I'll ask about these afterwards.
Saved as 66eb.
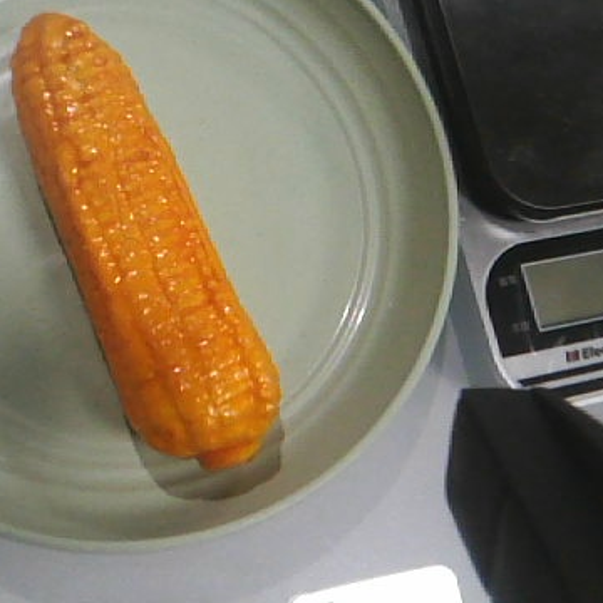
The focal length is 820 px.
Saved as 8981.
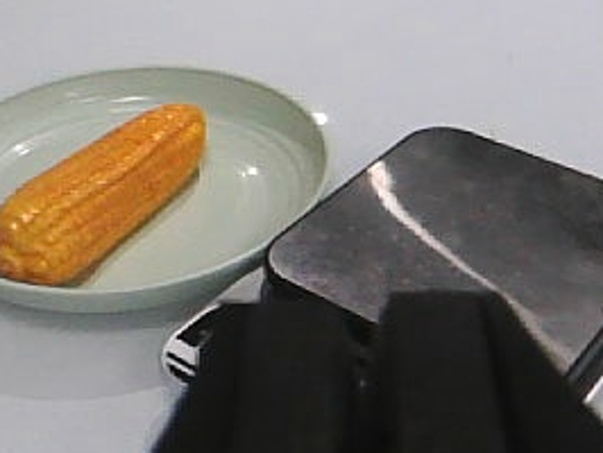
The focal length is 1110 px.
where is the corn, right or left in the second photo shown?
left

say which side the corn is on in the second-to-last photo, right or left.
left

